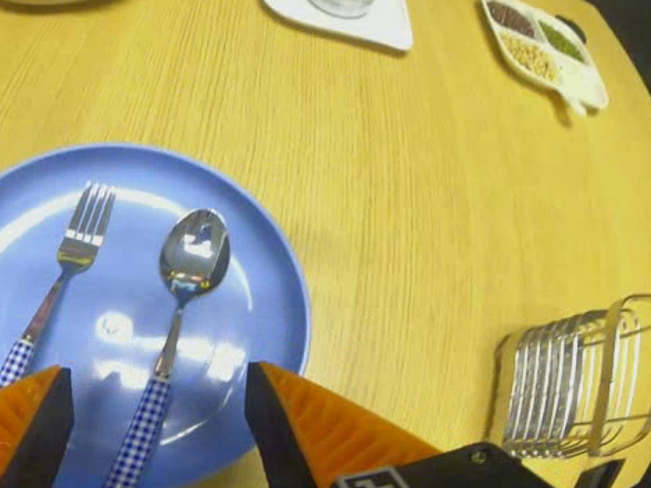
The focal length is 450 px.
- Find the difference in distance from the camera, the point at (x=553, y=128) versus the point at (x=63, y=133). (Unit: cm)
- Approximately 15.0 cm.
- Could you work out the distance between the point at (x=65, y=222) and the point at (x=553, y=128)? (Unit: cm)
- Estimated: 42.6 cm.
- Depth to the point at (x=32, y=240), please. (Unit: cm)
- The camera is 20.8 cm from the point at (x=32, y=240).
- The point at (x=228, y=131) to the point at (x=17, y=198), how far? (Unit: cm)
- roughly 14.4 cm
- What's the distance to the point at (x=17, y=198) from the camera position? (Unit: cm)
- Estimated at 20.3 cm.
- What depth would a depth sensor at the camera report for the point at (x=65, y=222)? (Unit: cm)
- It's roughly 21.9 cm from the lens.
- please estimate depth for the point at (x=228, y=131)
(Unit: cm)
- Somewhere near 28.4 cm.
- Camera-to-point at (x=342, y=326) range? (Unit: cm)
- Depth: 26.1 cm.
